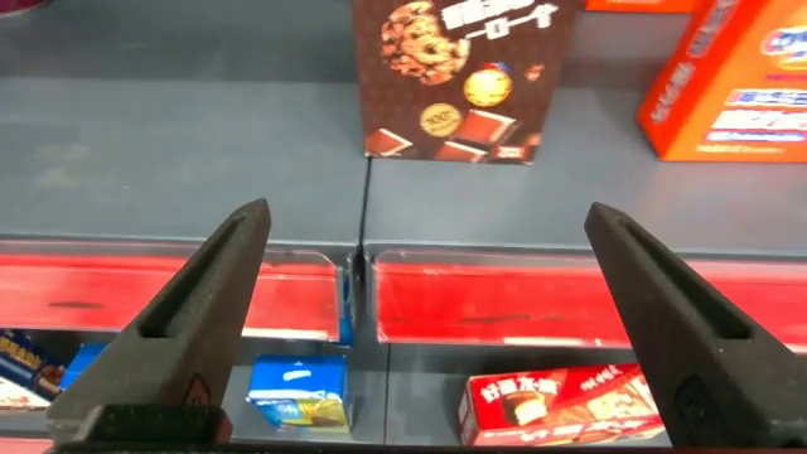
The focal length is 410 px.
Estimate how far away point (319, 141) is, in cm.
24.3
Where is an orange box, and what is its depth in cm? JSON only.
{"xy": [731, 76], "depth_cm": 19.5}
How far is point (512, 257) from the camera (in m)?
0.19
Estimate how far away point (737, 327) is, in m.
0.08
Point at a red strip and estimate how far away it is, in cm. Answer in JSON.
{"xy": [505, 303], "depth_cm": 19.5}
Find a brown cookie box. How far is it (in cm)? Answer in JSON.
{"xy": [454, 76], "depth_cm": 19.3}
